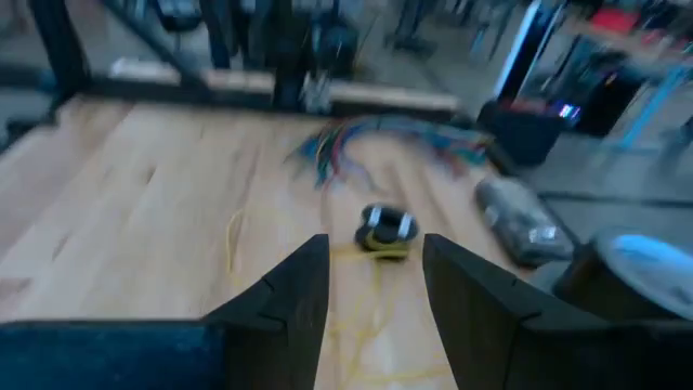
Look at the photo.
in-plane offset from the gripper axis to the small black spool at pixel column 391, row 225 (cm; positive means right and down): [+4.1, +11.9]
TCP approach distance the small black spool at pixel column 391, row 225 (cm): 26.1
